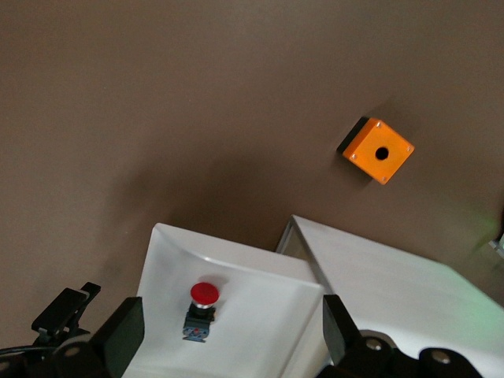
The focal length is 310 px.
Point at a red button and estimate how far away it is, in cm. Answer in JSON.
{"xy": [203, 302], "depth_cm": 40.0}
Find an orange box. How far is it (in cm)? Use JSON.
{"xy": [377, 150], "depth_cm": 48.0}
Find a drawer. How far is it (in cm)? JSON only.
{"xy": [169, 261], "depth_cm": 40.5}
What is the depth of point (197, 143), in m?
0.510
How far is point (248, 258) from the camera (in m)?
0.377
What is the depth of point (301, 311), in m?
0.451
